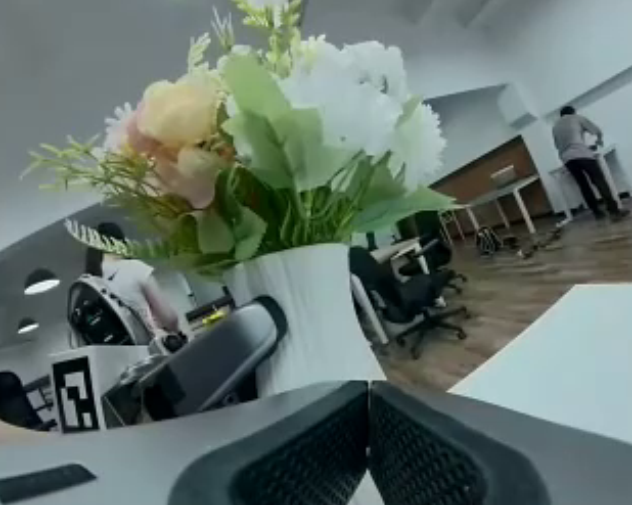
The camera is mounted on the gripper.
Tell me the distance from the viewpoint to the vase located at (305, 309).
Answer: 0.17 m.
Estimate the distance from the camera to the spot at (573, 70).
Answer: 2.44 m.
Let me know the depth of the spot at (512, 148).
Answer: 3.56 m.
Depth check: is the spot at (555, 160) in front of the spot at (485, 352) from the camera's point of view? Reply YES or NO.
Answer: NO.
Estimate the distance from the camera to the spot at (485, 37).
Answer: 3.13 m.
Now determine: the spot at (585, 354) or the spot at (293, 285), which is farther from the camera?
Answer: The spot at (585, 354).
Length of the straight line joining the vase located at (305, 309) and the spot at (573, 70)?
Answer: 4.28 m.
